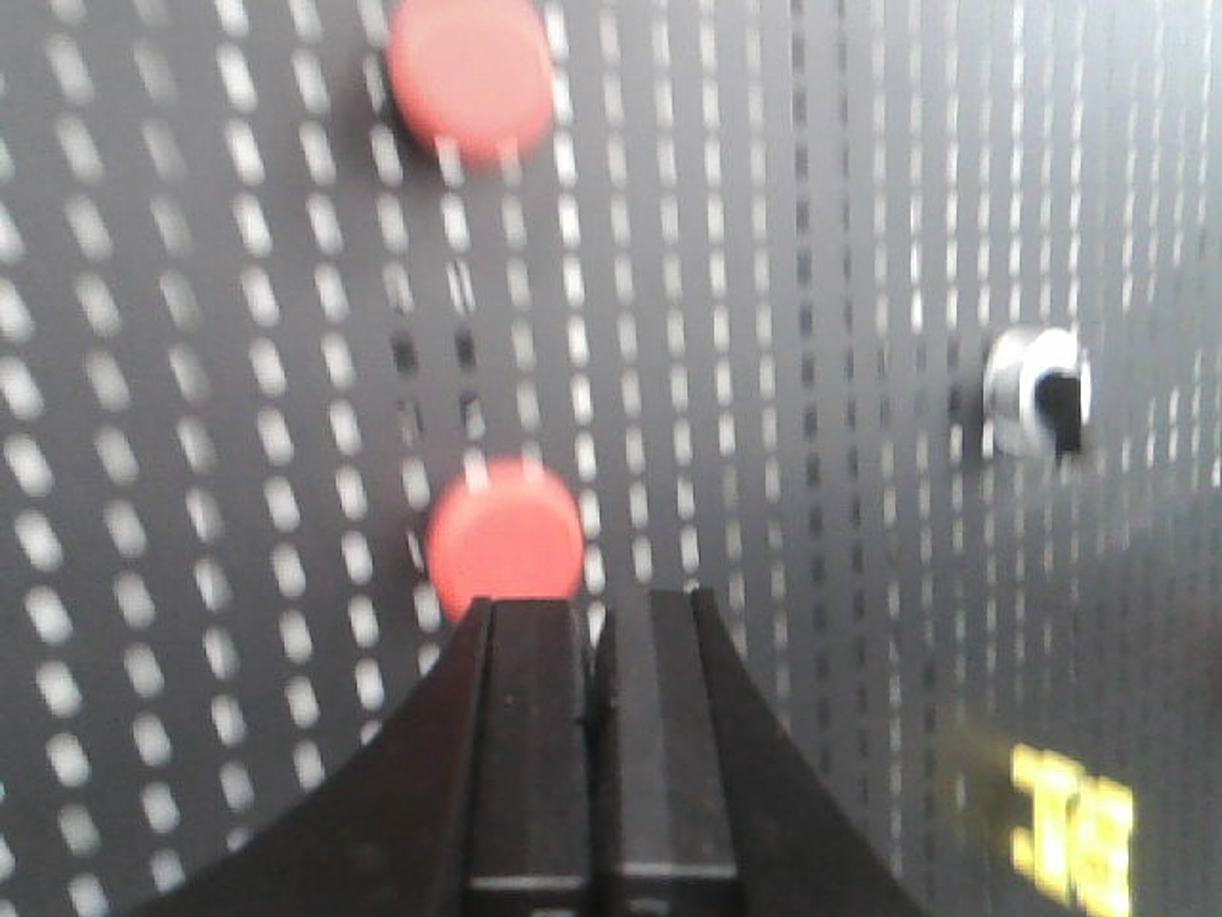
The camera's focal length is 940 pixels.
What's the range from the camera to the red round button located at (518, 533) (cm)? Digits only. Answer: 22.7
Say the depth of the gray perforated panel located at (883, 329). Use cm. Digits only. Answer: 30.8
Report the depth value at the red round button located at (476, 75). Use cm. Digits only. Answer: 20.7
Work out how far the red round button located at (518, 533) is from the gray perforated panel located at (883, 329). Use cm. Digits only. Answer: 15.0
